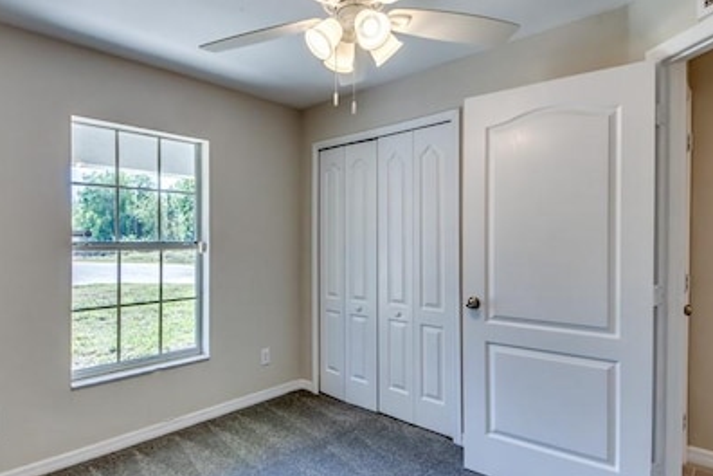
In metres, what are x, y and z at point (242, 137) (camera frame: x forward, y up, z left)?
(3.51, 0.76, 0.88)

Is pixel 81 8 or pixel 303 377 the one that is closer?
pixel 81 8

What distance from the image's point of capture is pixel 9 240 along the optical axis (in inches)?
90.4

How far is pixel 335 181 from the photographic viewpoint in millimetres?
3762

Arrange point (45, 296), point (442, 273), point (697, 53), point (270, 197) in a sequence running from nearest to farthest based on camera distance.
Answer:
point (697, 53) → point (45, 296) → point (442, 273) → point (270, 197)

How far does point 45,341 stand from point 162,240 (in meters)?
0.92

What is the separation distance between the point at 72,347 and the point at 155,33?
6.00ft

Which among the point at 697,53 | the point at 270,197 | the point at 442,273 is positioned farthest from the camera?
the point at 270,197

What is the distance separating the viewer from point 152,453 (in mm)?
2728

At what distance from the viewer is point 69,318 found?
2540mm

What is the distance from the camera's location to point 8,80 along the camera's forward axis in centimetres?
228

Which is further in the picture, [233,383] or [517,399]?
[233,383]

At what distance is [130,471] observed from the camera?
8.23 ft

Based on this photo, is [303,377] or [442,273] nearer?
[442,273]

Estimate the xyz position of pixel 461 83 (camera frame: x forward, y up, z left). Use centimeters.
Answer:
(301, 96, -64)

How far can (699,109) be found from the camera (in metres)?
2.85

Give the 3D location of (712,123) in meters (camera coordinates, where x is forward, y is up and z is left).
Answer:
(2.83, 0.64, -1.95)

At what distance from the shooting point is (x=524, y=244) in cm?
247

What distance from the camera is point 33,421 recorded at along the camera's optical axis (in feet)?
7.89

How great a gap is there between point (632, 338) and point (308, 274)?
7.77 feet

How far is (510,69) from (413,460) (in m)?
2.31

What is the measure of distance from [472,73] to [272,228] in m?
1.84

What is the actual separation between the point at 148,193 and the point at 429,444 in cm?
239
